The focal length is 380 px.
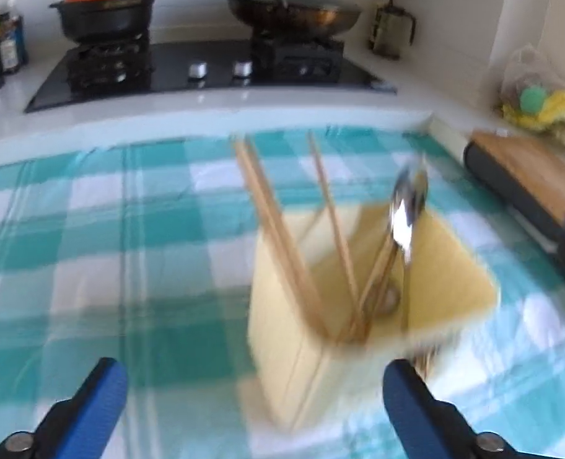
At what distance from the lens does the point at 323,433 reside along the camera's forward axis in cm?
27.6

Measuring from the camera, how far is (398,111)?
0.707m

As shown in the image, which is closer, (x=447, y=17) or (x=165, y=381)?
(x=165, y=381)

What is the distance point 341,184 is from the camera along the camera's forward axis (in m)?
0.562

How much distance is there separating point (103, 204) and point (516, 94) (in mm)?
914

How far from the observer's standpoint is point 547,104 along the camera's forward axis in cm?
68.6

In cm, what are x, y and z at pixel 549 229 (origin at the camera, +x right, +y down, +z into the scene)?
(41.1, -0.9, 48.4)

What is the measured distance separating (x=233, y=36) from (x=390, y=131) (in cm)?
61.8

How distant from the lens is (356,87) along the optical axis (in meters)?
0.767

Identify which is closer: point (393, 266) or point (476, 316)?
point (476, 316)

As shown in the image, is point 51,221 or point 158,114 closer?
point 51,221

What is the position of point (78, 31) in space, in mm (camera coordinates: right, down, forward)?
(-407, -421, 632)

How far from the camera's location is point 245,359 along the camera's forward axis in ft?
1.060

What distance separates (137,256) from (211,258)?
0.083 metres

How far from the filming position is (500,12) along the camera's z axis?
0.704 meters

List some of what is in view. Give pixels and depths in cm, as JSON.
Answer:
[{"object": "metal spoon", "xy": [407, 217], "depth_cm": 29.7}, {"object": "teal checked tablecloth", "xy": [39, 248], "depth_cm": 38.9}, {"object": "cream square utensil holder", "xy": [305, 372], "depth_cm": 22.0}]

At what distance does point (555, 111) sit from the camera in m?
0.676

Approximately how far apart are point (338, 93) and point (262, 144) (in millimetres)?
222
